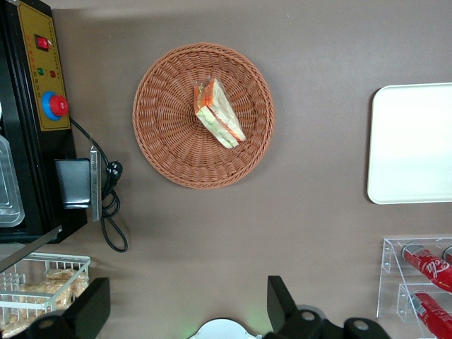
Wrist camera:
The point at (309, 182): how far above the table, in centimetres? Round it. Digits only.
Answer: 0
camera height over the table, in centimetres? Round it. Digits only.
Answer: 62
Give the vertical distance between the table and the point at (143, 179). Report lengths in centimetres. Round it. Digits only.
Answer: 0
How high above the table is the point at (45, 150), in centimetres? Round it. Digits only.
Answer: 11
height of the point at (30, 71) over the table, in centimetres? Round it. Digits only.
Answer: 12
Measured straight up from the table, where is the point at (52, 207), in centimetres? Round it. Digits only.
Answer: 12
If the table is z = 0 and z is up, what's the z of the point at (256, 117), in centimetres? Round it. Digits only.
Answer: 2
